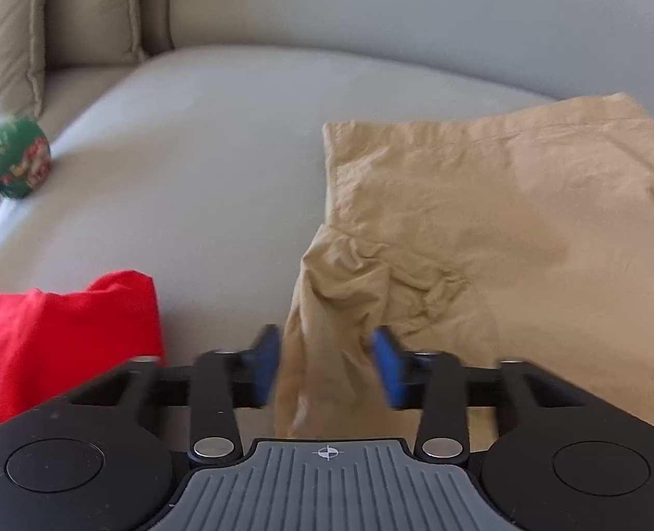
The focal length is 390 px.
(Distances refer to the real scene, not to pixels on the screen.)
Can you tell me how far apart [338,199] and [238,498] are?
196mm

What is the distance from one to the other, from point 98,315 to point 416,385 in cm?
15.3

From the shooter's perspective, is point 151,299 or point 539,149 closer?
point 151,299

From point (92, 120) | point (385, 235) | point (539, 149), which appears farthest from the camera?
point (92, 120)

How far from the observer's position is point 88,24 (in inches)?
15.90

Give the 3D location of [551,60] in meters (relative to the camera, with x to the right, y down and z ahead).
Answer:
(0.206, -0.187, 0.275)

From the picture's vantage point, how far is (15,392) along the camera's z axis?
118 millimetres

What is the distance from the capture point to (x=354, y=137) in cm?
25.9

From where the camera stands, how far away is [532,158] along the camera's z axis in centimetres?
24.3

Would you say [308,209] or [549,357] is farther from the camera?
[308,209]

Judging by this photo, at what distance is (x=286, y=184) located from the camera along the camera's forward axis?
256 millimetres

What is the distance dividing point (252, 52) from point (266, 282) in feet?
0.990

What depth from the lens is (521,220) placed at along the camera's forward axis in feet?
0.716

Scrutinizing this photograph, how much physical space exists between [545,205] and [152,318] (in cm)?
24.7

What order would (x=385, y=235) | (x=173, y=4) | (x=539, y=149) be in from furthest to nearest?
(x=173, y=4), (x=539, y=149), (x=385, y=235)

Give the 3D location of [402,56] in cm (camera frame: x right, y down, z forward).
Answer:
(7.5, -21.0, 34.5)

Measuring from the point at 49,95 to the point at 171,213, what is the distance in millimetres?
419

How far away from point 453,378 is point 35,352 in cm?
17.1

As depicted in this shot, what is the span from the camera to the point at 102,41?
1.406ft

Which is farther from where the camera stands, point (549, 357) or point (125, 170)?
point (125, 170)

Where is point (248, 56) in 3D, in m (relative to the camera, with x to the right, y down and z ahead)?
(-0.086, -0.226, 0.372)

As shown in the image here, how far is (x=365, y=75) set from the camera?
32.3cm

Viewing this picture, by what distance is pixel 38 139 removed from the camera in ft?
0.992
